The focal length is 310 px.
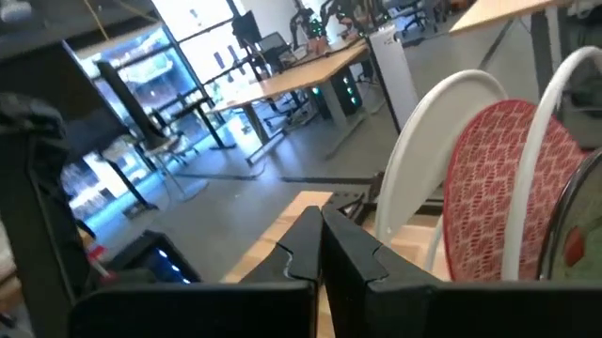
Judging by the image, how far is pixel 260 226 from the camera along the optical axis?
2335 mm

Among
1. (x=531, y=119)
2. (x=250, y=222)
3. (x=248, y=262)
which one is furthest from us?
(x=250, y=222)

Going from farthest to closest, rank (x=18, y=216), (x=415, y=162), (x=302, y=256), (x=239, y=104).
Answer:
(x=239, y=104)
(x=18, y=216)
(x=415, y=162)
(x=302, y=256)

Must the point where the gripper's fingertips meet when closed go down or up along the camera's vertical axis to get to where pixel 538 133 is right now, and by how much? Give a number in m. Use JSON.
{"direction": "up", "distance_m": 0.033}

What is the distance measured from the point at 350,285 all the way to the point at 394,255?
0.47 inches

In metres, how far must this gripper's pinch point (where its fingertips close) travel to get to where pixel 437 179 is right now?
0.112

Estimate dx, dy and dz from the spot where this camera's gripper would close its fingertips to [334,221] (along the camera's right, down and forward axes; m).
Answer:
(0.000, -0.002, -0.020)

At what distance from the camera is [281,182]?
2.820 metres

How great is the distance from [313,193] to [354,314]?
55.9 cm

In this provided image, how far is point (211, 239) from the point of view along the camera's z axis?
2.492 m

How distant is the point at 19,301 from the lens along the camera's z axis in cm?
109.8

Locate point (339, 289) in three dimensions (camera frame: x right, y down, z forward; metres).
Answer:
(0.010, 0.031, 0.076)

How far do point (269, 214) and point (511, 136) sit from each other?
7.540ft

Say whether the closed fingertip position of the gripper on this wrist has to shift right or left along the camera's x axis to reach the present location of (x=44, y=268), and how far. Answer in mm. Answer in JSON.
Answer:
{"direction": "left", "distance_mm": 225}

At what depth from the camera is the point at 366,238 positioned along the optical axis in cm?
7.7

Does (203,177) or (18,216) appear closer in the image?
(18,216)

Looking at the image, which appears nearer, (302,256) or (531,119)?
(302,256)

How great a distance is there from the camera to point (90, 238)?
50.46 inches

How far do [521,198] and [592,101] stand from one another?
225.4 centimetres

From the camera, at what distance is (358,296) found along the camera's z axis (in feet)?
0.197

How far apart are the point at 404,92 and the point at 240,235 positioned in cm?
156.6

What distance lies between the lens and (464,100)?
0.198 meters

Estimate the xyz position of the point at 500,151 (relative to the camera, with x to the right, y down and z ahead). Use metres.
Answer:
(0.133, -0.009, 0.199)

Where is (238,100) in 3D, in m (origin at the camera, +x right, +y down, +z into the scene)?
(-0.657, -0.704, 3.297)

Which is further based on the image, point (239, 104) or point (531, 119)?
point (239, 104)

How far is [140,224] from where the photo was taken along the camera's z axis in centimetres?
346.0

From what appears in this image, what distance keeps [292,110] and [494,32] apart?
2.634 meters
